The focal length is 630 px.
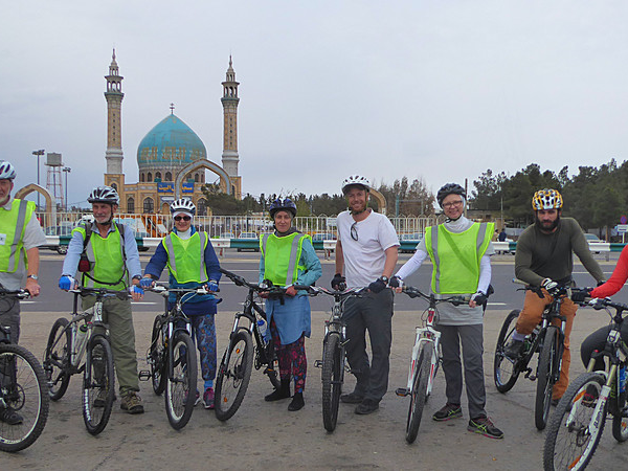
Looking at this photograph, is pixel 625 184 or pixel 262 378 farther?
pixel 625 184

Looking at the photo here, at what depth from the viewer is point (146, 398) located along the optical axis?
5737 mm

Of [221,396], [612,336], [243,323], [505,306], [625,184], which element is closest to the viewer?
[612,336]

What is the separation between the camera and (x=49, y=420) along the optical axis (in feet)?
16.4

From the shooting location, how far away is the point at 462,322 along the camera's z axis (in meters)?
5.04

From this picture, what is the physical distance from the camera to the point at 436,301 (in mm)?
4939

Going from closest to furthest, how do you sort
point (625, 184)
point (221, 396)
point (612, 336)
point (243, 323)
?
point (612, 336) < point (221, 396) < point (243, 323) < point (625, 184)

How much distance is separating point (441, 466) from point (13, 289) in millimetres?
3525

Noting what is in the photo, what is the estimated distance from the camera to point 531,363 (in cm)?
722

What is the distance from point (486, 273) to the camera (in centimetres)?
505

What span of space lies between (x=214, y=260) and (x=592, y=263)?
131 inches

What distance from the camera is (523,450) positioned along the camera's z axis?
4.54 metres

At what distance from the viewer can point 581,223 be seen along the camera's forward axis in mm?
60561

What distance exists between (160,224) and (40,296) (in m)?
15.9

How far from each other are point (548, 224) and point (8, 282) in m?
4.49

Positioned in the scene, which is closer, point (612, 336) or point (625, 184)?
point (612, 336)

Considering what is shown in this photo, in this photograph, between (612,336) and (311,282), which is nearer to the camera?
(612,336)

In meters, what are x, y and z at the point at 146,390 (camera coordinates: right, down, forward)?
(-1.60, 1.48, 5.97)

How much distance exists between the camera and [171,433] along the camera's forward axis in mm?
4760

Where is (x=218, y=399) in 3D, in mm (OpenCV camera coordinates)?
(-781, 1335, 5116)

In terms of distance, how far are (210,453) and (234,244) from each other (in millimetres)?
16241

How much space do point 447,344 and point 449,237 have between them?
886 millimetres

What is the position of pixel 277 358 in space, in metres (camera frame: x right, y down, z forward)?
(-0.32, 1.10, 5.62)
